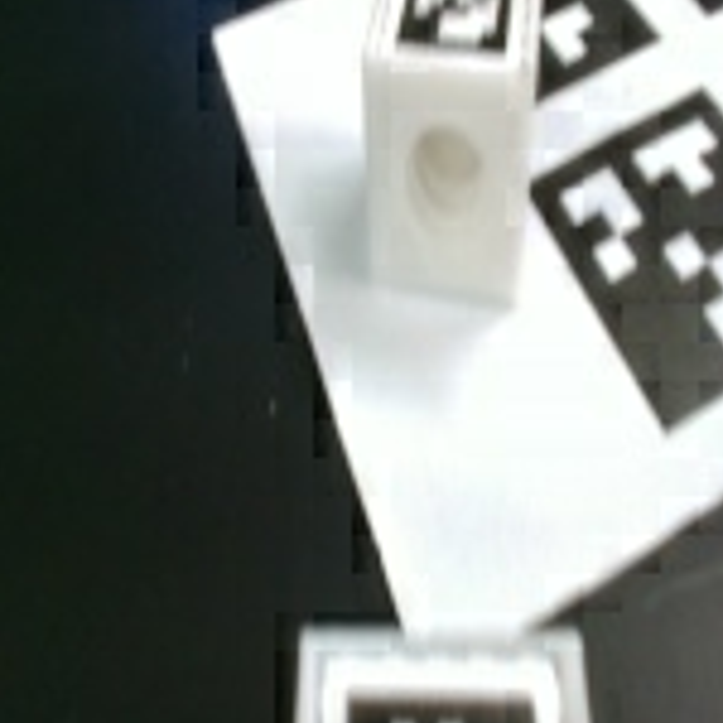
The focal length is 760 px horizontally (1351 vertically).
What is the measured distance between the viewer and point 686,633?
0.116 m

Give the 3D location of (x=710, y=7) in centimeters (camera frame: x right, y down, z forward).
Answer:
(8.8, -5.0, 19.4)

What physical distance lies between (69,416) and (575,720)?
4.11 inches

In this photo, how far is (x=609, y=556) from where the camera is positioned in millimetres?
123

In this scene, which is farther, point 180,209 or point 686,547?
point 180,209

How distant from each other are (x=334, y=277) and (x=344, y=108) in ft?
0.121

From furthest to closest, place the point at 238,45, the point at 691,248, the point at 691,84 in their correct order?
the point at 238,45 → the point at 691,84 → the point at 691,248

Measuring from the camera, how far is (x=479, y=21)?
14.0 cm

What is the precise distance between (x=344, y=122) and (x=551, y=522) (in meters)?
0.081

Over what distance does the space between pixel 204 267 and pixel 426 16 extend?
55 millimetres

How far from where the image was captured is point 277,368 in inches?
5.80

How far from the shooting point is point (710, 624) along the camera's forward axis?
11.6cm

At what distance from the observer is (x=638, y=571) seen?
0.398 ft

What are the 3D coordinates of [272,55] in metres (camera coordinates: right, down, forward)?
(-0.023, -0.044, 0.198)

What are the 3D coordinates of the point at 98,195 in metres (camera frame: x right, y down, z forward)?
(-0.060, -0.021, 0.176)

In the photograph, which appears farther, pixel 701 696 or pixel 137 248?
pixel 137 248

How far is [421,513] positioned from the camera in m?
0.129

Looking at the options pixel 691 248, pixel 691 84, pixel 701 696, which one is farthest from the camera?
pixel 691 84

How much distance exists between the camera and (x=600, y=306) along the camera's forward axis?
0.488ft

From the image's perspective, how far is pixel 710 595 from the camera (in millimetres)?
118

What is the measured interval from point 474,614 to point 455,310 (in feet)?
0.139

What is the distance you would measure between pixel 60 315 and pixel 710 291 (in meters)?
0.130

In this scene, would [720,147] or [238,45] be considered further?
[238,45]
